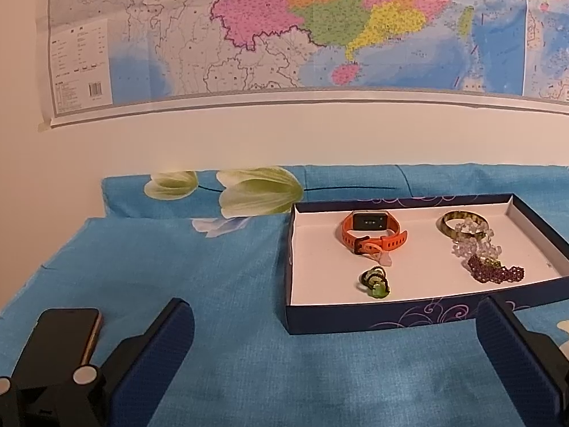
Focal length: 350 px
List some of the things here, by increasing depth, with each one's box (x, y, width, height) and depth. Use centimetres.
1. green ring: [359, 266, 32, 33]; 32.1 cm
2. orange smartwatch: [340, 211, 67, 44]; 41.2 cm

